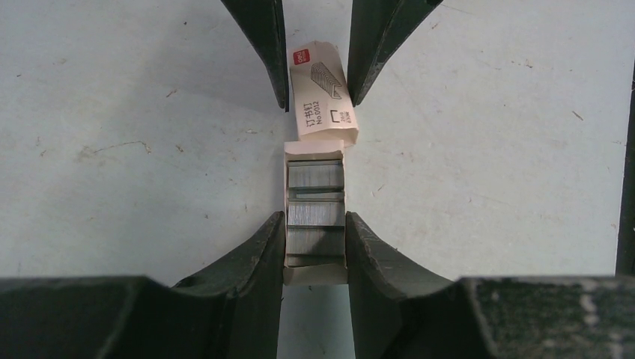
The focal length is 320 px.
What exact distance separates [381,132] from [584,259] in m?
0.11

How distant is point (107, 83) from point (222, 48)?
0.07 m

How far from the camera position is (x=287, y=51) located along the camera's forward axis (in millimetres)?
194

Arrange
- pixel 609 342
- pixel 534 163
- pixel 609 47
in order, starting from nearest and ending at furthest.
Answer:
pixel 609 342, pixel 534 163, pixel 609 47

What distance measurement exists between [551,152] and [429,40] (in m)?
0.09

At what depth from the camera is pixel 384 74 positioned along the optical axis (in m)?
0.19

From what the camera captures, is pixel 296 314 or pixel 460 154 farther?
pixel 460 154

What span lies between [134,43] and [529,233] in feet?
0.82

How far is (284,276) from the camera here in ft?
0.44

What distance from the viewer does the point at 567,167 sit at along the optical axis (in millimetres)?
163

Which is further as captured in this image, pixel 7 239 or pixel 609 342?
pixel 7 239

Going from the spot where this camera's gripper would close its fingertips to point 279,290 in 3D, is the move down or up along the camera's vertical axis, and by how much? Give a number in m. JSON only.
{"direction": "down", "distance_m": 0.020}

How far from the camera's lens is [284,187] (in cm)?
14.9

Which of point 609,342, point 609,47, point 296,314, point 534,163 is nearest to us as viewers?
point 609,342

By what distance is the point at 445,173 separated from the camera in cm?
16.4

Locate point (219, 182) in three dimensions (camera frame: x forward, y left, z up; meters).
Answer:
(0.166, 0.052, -0.001)

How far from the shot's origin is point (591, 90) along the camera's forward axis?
17.9 cm

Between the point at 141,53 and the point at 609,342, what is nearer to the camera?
the point at 609,342

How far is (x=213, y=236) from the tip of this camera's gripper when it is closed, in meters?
0.05

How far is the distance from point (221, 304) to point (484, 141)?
0.17m

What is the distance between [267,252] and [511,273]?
0.383 feet

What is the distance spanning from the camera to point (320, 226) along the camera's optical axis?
0.474ft

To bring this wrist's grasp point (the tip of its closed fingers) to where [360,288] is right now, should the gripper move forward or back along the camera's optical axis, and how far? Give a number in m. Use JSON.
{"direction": "back", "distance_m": 0.064}

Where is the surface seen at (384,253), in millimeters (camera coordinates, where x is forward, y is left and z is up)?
(94, -19, -21)

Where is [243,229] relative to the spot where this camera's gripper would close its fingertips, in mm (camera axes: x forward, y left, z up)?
(7, 35, -6)

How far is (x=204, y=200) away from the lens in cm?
16.2

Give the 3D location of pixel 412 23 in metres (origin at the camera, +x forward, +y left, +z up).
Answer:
(0.115, -0.033, 0.056)
